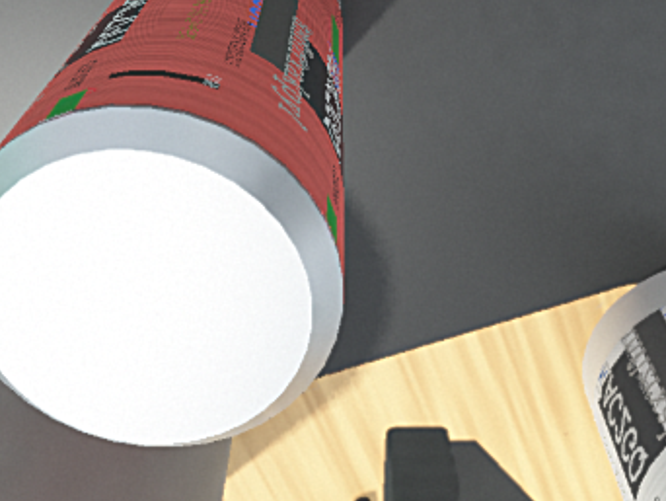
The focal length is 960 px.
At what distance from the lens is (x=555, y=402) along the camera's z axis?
299mm

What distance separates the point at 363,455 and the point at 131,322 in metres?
0.196

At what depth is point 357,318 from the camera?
28.5 cm

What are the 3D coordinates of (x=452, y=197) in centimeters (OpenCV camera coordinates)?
(3.3, -1.4, 26.5)

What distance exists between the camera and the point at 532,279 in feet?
0.912

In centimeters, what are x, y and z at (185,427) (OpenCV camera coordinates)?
(-2.1, 2.5, 13.4)

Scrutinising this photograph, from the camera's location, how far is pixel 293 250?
0.120 m

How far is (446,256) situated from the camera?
27.4 cm

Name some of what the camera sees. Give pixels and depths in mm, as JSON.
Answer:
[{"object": "can", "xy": [172, 201], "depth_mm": 117}]

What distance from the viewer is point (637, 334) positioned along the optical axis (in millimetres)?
263

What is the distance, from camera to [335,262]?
12.5 centimetres

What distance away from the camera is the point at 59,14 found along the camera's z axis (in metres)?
0.241
